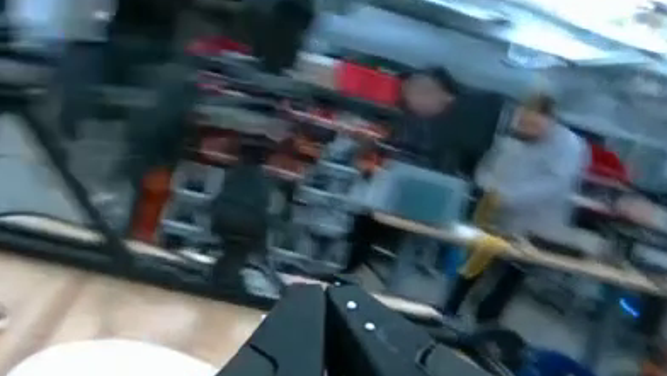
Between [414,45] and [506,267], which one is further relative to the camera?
[414,45]

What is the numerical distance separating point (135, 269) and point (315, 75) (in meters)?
1.574

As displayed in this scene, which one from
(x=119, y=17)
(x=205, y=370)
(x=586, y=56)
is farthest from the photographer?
(x=586, y=56)

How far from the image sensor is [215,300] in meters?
0.706

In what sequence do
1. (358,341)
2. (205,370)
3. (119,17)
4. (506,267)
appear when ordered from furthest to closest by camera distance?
(506,267) > (205,370) > (119,17) > (358,341)

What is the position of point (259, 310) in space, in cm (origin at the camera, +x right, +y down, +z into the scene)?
(-10.0, 16.3, 72.0)

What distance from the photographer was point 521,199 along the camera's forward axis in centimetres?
251.2

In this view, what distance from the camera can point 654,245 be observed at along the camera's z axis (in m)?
3.473

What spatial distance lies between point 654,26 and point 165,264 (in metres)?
4.442

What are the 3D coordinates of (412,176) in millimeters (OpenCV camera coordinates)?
(306, -46, 2239)

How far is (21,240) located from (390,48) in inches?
145.15

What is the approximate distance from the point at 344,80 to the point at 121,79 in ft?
6.274

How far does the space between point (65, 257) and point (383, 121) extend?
1.679m

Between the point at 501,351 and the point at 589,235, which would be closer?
the point at 501,351

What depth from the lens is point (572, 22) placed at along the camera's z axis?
13.739 ft

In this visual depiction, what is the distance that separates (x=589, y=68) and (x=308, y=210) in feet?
9.919

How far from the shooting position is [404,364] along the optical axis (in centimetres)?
6.7

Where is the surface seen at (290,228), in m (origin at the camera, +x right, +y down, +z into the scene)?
(-0.180, 0.165, 2.197)

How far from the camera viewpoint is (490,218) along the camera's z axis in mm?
2524

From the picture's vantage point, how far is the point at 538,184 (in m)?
2.520

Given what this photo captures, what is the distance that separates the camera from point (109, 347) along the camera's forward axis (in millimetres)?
480

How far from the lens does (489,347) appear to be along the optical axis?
77.8 centimetres

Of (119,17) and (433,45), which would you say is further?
(433,45)
